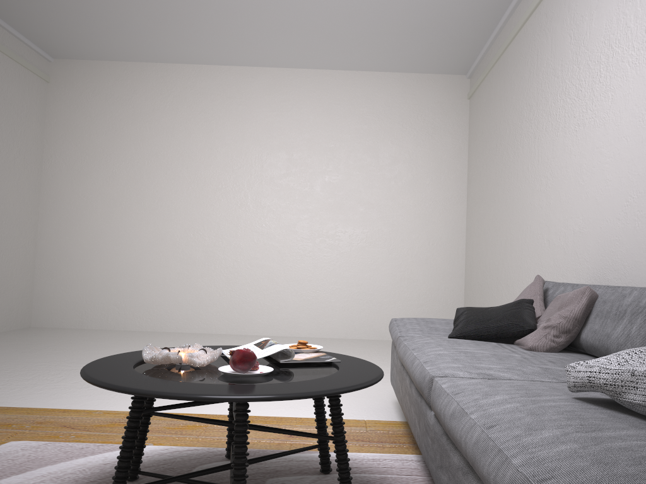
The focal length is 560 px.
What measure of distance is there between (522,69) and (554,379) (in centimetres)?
352

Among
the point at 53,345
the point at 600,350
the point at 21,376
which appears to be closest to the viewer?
the point at 600,350

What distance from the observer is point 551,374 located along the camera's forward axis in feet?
6.37

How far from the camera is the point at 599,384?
1321 mm

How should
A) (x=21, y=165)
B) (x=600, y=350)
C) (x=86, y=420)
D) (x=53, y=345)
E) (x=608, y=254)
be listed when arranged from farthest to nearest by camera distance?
1. (x=21, y=165)
2. (x=53, y=345)
3. (x=608, y=254)
4. (x=86, y=420)
5. (x=600, y=350)

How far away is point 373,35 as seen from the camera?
574cm

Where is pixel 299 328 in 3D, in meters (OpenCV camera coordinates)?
(-0.54, 1.01, 6.57)

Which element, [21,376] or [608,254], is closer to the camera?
[608,254]

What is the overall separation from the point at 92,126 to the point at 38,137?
1.99ft

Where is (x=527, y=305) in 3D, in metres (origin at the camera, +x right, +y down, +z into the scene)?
(0.91, 0.32, 2.80)

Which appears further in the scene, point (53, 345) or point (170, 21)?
point (170, 21)

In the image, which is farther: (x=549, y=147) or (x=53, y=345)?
(x=53, y=345)

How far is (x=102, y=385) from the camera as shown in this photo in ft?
4.78

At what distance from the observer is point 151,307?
6.57 meters

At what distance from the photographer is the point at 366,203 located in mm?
6659

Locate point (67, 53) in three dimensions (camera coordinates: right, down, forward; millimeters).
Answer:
(-3254, -2216, 6535)

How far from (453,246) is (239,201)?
2.61 m

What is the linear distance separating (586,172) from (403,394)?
183 cm

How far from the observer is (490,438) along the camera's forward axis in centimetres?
116

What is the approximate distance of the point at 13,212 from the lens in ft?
20.0

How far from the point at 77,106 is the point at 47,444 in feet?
17.8

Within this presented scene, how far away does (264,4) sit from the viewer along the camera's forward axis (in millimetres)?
5145

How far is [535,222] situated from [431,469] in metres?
2.88
